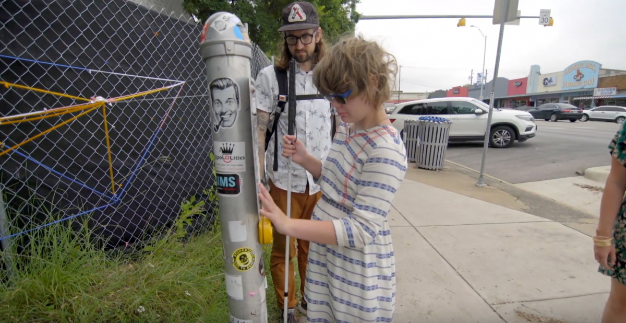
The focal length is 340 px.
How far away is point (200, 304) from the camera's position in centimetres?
219

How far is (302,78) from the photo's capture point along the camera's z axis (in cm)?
212

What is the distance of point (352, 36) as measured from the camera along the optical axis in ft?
4.18

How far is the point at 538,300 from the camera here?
107 inches

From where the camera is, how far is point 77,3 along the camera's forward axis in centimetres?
225

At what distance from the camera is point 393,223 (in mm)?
4301

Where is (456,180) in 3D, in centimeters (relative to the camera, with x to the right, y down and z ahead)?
(284, 38, 665)

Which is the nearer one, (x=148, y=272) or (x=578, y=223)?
(x=148, y=272)

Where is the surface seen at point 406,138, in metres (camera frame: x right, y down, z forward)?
(2.25, -0.56, 8.14)

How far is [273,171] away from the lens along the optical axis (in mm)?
2193

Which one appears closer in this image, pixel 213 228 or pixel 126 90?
pixel 126 90

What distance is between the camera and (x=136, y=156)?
2691 mm

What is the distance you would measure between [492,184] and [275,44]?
623 cm

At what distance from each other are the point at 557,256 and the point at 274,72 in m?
3.38

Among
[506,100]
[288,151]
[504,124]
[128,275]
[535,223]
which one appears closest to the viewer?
[288,151]

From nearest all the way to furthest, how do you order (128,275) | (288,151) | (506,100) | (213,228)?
(288,151)
(128,275)
(213,228)
(506,100)

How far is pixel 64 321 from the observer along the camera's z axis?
1.80 metres

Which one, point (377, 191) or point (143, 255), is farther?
point (143, 255)

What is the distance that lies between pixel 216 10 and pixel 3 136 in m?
6.39

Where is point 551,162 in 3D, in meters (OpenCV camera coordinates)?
(5.91, 0.03, 8.34)

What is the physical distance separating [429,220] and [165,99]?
3442 millimetres

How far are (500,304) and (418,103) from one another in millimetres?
8893

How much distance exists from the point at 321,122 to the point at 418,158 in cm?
613
